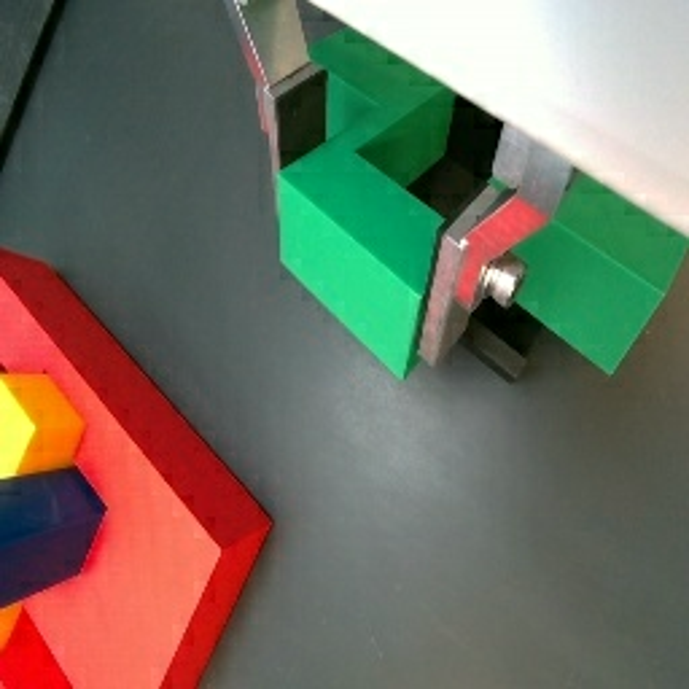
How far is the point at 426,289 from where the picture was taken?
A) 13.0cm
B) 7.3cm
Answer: A
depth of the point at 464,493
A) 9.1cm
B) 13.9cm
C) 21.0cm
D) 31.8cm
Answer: C
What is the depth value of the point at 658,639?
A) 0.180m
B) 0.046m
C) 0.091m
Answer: A
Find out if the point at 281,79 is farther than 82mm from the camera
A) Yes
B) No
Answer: A
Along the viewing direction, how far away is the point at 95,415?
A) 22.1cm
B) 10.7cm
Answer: A
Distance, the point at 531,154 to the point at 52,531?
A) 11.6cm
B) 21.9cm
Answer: B
